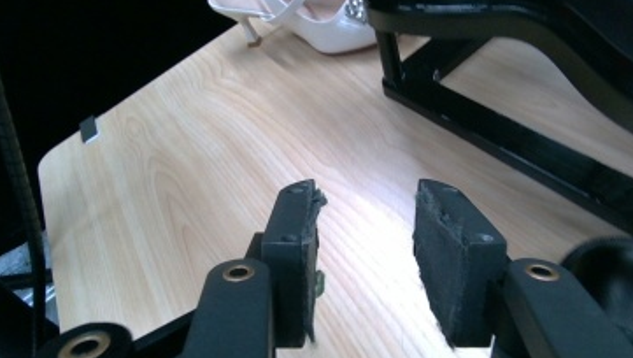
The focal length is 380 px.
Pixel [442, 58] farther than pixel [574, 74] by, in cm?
16.4 cm
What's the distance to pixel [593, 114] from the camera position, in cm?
26.6 cm
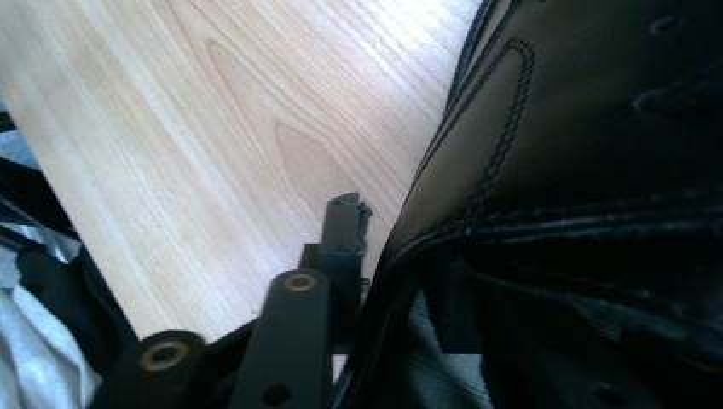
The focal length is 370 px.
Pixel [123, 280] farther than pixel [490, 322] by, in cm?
12.6 cm
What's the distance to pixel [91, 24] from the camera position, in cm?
20.7 cm
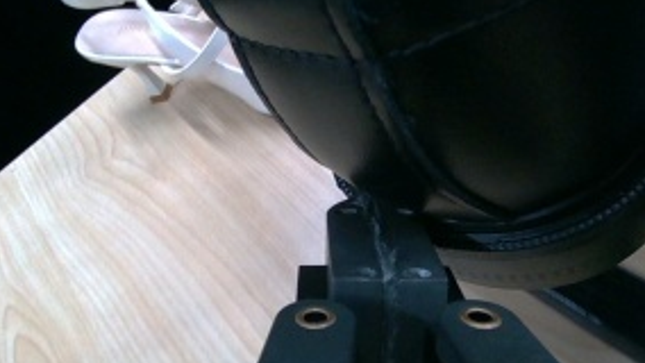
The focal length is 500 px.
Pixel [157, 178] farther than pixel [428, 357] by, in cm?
26.8 cm
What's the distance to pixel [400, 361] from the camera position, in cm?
8.0 cm
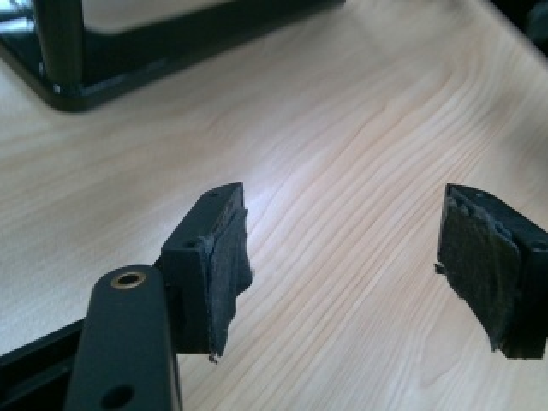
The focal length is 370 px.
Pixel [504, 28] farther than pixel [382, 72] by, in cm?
15.7 cm
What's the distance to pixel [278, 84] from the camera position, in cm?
24.8 cm
